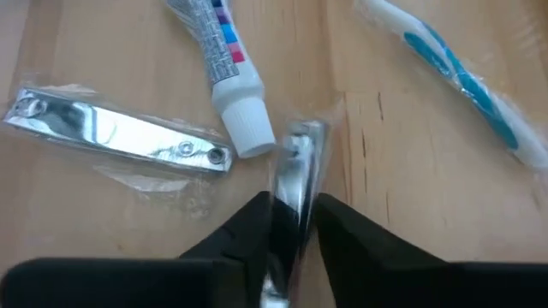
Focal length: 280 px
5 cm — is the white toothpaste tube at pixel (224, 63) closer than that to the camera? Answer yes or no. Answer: No.
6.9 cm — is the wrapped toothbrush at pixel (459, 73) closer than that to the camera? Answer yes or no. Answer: No.
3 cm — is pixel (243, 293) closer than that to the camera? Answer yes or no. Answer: No.
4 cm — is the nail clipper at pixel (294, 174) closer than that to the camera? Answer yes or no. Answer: No.
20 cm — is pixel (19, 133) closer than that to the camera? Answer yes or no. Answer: Yes.
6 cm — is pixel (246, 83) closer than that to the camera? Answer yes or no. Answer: No.
